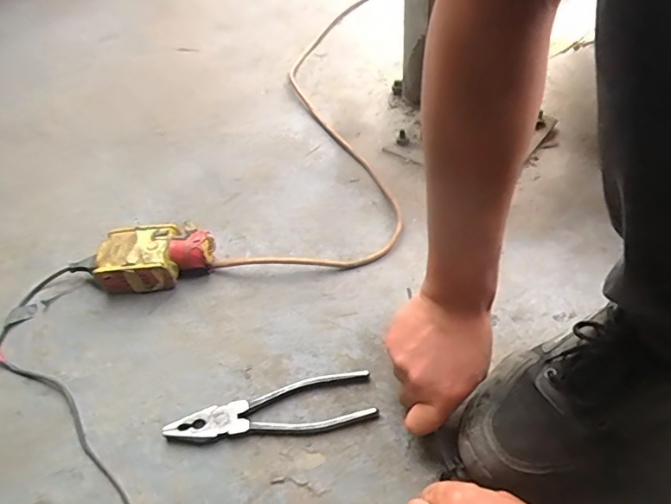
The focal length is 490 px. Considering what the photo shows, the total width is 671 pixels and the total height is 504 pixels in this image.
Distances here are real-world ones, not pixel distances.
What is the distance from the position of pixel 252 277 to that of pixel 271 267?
2.5 centimetres

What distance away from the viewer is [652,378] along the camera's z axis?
1.165 feet

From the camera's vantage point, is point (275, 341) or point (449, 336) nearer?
point (449, 336)

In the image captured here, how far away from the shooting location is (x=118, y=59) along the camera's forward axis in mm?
987

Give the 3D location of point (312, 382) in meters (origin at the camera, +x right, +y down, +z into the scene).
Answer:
(-0.022, 0.123, 0.464)

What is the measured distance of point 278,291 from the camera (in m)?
0.548

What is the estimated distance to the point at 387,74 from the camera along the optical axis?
0.830 m

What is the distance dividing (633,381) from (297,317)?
307 millimetres

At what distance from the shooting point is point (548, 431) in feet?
1.211

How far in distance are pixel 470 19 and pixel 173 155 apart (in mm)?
534

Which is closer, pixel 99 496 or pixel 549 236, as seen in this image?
pixel 99 496

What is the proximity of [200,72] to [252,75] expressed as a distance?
0.357 feet

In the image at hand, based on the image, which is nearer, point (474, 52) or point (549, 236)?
point (474, 52)

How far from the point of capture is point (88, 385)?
496 mm

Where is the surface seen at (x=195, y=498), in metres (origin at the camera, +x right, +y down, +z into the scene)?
(-0.118, 0.208, 0.414)

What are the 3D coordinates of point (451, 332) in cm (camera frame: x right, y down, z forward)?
(9.3, 6.4, 39.3)

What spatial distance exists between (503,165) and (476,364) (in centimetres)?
16.1

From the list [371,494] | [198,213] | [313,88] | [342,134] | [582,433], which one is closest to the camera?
[582,433]

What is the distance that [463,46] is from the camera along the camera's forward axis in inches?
11.85

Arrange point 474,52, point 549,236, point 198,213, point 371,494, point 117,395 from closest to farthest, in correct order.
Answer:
1. point 474,52
2. point 371,494
3. point 117,395
4. point 549,236
5. point 198,213

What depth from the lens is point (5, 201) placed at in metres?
0.693

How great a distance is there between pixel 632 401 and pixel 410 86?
545 millimetres

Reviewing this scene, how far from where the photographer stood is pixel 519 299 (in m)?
0.508
